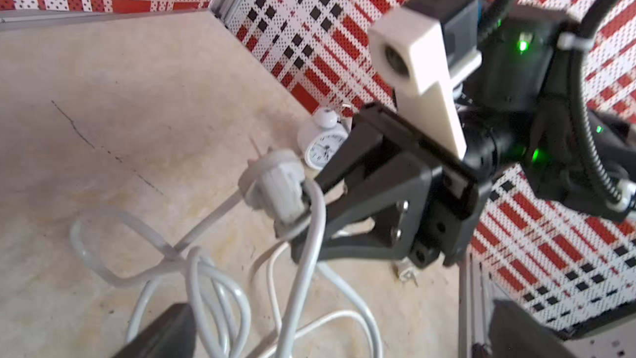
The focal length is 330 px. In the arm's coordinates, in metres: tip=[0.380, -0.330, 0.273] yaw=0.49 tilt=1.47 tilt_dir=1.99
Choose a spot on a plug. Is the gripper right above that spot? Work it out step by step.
Plug: at (272, 187)
Spot straight below the gripper: below the picture
Offset right in the picture: about -0.018 m
Offset up in the picture: about 0.063 m
Picture right, in the arm's axes = (cos(yaw), sin(yaw)) = (cos(0.49), sin(0.49)) = (0.882, 0.471)
Picture up, in the arm's axes = (-sin(yaw), cos(yaw)) = (-0.471, 0.882)
Move = offset right * picture right + offset up * picture up = -0.018 * (0.882, 0.471) + 0.063 * (-0.471, 0.882) = (-0.046, 0.047) m
New position = tip + move = (0.380, -0.330) + (-0.046, 0.047) = (0.334, -0.283) m
Length of the move = sqrt((-0.046)^2 + 0.047^2) = 0.066 m
Lined up (within 0.02 m)? 0.066 >= 0.02, so no
